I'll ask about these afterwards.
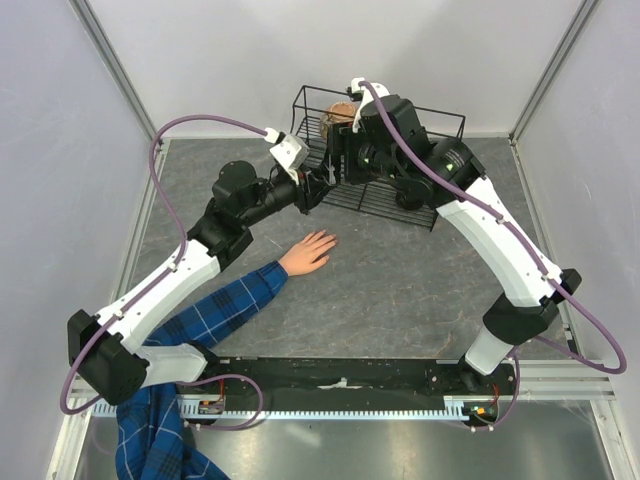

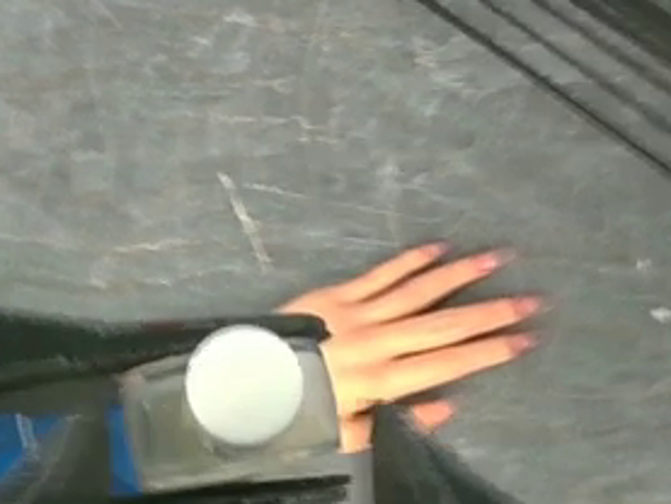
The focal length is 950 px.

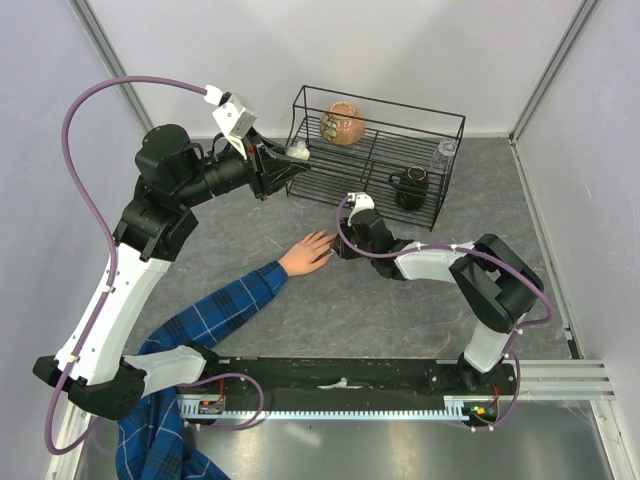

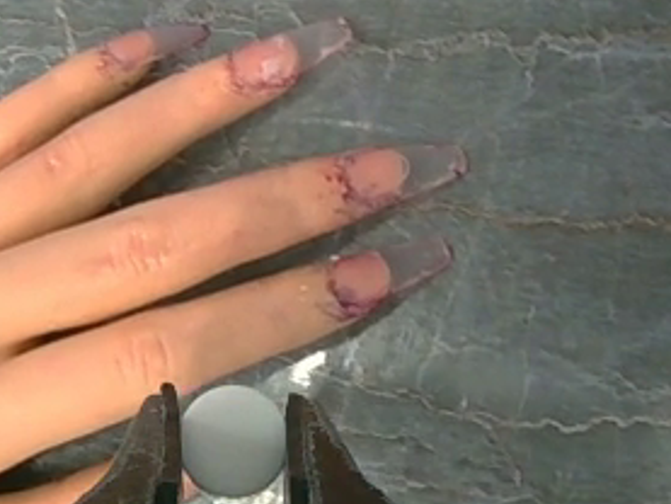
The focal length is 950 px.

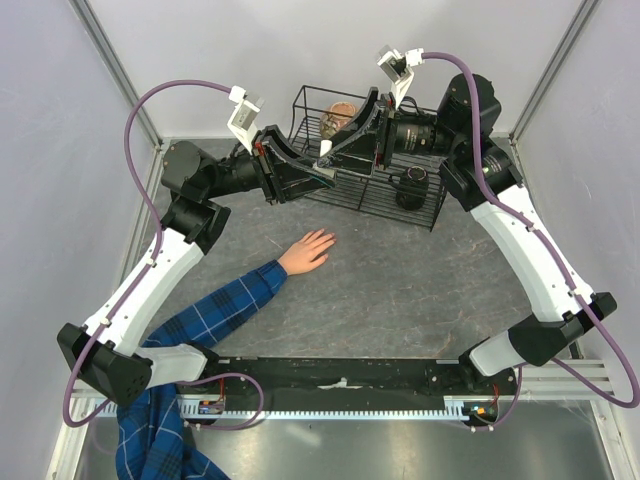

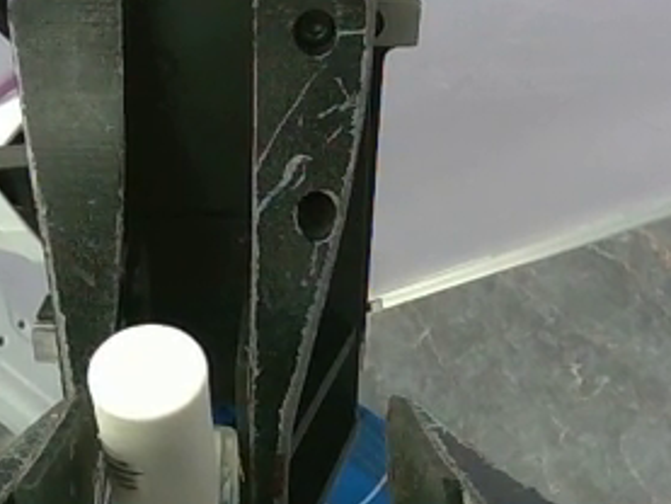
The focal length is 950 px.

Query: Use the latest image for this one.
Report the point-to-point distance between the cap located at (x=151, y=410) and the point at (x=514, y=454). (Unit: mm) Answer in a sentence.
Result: The distance of the cap located at (x=151, y=410) from the point at (x=514, y=454) is about 634 mm.
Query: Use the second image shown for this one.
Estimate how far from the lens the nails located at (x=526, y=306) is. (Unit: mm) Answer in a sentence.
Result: As far as I can tell, the nails located at (x=526, y=306) are 502 mm from the camera.
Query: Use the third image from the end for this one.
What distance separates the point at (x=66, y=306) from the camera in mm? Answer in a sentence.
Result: The camera sees the point at (x=66, y=306) at a depth of 168 mm.
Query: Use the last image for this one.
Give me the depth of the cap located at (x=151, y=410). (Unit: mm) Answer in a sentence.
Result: The estimated depth of the cap located at (x=151, y=410) from the camera is 117 mm.
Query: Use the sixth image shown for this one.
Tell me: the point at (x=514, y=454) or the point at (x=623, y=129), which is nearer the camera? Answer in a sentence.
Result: Between the point at (x=623, y=129) and the point at (x=514, y=454), the nearer to the camera turns out to be the point at (x=514, y=454).
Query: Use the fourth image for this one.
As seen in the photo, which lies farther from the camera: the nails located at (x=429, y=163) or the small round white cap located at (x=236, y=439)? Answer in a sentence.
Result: Comparing how far the nails located at (x=429, y=163) and the small round white cap located at (x=236, y=439) are from the camera, the farther is the nails.
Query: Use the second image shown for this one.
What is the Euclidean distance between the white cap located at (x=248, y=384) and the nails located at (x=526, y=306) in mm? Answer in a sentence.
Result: The direct distance between the white cap located at (x=248, y=384) and the nails located at (x=526, y=306) works out to 393 mm.
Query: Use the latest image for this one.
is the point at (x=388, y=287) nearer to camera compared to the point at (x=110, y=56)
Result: no
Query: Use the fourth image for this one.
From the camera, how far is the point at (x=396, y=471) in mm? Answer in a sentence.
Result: The point at (x=396, y=471) has a depth from the camera of 177 mm.
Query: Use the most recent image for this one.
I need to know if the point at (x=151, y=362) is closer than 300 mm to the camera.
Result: yes
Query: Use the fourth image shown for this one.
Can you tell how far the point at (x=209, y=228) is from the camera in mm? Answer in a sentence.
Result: The scene depth at the point at (x=209, y=228) is 168 mm.
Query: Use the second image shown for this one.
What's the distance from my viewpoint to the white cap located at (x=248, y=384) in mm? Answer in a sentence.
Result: The scene depth at the white cap located at (x=248, y=384) is 125 mm.
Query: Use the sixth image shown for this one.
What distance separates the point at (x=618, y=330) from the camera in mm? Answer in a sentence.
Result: The point at (x=618, y=330) sits 762 mm from the camera.
